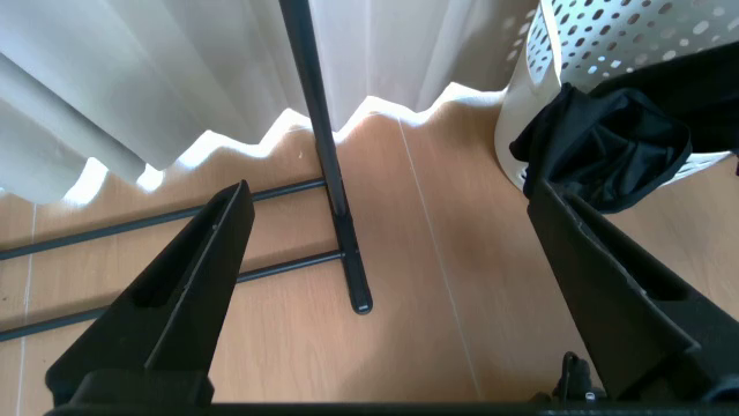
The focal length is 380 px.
**Okay, point x=443, y=348 versus point x=80, y=105: which one's closer to the camera? Format: JSON**
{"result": "point x=80, y=105"}

**How far apart, point to point, are point x=252, y=297 and point x=44, y=252, in cm? Format: JSON**
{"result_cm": 46.8}

**Depth reading at point x=44, y=252, in cm? Format: JSON**
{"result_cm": 81.2}

**distance from camera to point x=38, y=272, in cm? Format: JSON**
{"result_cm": 79.7}

**please estimate depth for point x=252, y=297
[cm] Format: JSON**
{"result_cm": 77.1}

**What is the distance between point x=163, y=46 and point x=520, y=268, measured point to point, in cm? Format: JSON**
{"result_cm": 75.5}

**depth from camera for point x=163, y=46
[cm] Format: JSON**
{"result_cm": 57.1}

